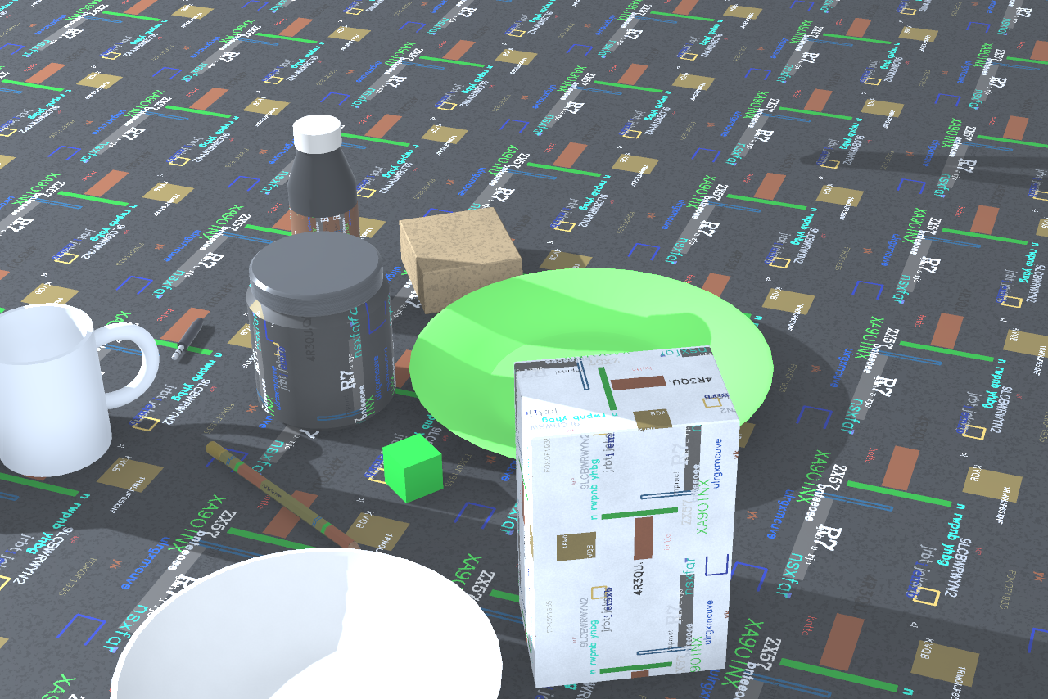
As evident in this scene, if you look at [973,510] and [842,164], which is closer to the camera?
[973,510]

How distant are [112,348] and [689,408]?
48.3cm

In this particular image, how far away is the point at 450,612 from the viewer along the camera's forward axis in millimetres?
909

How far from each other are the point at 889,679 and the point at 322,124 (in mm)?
495

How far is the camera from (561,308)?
118.5 cm

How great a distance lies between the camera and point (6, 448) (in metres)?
1.05

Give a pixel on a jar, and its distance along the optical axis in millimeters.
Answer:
(321, 331), 1046 millimeters

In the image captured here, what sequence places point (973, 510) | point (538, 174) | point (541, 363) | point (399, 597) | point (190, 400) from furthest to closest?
1. point (538, 174)
2. point (190, 400)
3. point (973, 510)
4. point (399, 597)
5. point (541, 363)

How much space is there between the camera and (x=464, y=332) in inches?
45.40

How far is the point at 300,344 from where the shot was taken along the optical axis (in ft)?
3.45

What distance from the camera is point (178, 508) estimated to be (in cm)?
103.0

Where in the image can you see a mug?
[60, 388]

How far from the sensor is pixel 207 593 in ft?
3.01

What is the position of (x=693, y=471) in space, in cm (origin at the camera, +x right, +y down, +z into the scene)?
(7.9, 5.7, 84.1)

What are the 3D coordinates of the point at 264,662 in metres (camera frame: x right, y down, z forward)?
(-0.132, 0.159, 0.915)

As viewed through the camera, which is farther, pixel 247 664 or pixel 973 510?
pixel 973 510

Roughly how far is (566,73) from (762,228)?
0.30 meters

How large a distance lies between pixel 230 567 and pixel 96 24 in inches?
33.22

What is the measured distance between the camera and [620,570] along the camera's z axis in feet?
2.85
